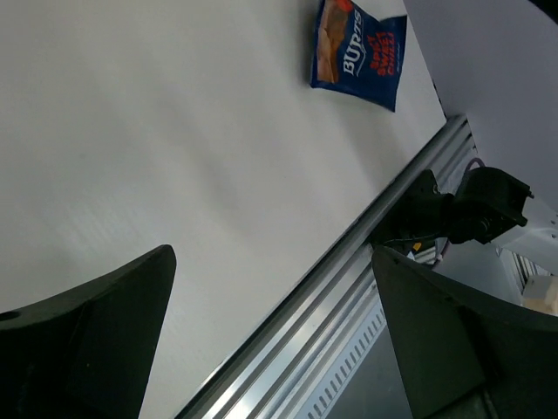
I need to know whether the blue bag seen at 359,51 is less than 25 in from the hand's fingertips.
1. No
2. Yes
2
